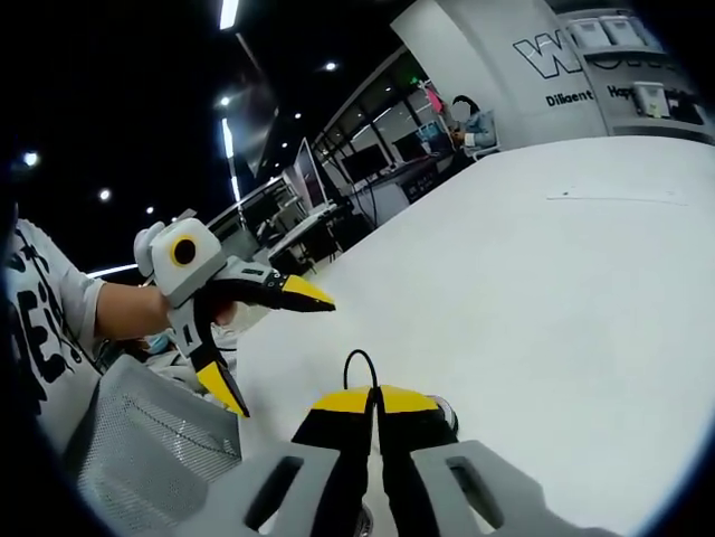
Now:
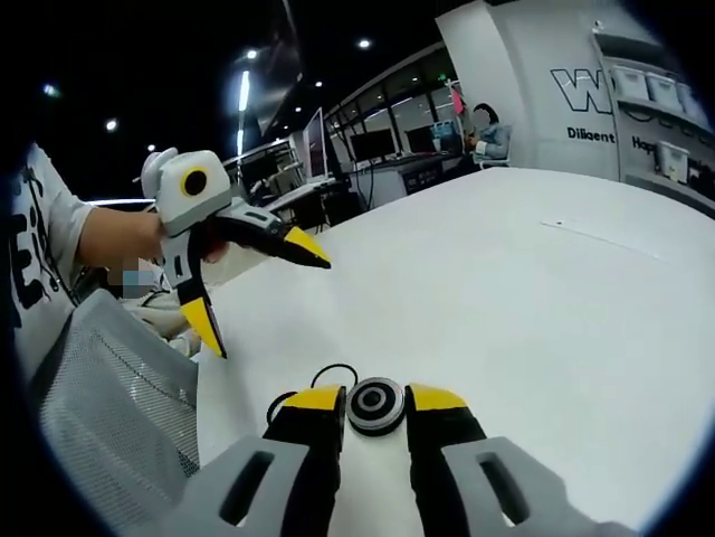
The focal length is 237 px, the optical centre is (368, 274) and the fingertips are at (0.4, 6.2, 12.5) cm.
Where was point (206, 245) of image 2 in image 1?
[211, 309]
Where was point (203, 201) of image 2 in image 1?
[198, 269]
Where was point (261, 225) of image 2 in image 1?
[258, 280]
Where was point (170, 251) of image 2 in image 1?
[177, 321]
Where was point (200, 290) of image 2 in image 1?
[213, 353]
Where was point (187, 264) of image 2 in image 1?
[195, 331]
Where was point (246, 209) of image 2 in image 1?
[242, 267]
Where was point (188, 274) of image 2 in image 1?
[198, 341]
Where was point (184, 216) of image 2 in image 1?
[183, 286]
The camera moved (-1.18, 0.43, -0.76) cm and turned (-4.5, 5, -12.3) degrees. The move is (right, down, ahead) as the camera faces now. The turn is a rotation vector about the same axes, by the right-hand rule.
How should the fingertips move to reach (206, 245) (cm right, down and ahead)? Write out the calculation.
Match in image 1: (211, 309)
Lens distortion: too large to triangulate
Depth: about 20.8 cm
Right of the camera: about -17.3 cm
Down from the camera: about -3.1 cm
From the fingertips = (right, down, depth) - fingertips = (-17.3, -3.1, 20.8) - (0.4, 6.2, 12.5) = (-17.7, -9.3, 8.3) cm
Between the fingers? no
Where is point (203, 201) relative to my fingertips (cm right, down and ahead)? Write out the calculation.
Match in image 1: (198, 269)
Lens distortion: too large to triangulate
Depth: about 17.2 cm
Right of the camera: about -15.1 cm
Down from the camera: about -6.7 cm
From the fingertips = (right, down, depth) - fingertips = (-15.1, -6.7, 17.2) - (0.4, 6.2, 12.5) = (-15.5, -12.9, 4.7) cm
Between the fingers? no
